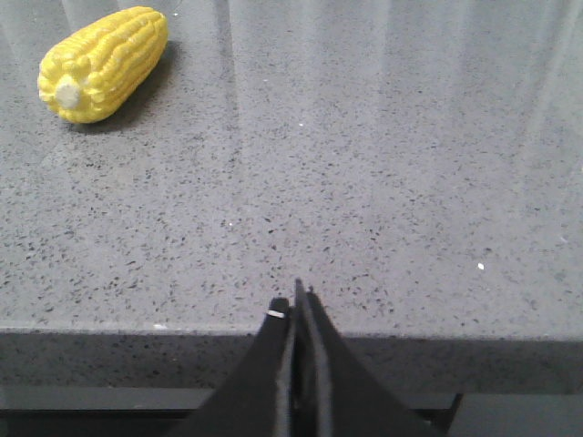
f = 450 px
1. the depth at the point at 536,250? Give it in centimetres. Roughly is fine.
~20 centimetres
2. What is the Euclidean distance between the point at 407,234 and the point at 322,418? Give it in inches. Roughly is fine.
~6 inches
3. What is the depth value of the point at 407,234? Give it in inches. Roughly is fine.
~8 inches
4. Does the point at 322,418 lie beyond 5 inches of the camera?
Nope
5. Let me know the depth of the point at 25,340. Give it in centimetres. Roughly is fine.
~17 centimetres
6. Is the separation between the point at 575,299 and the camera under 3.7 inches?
Nope
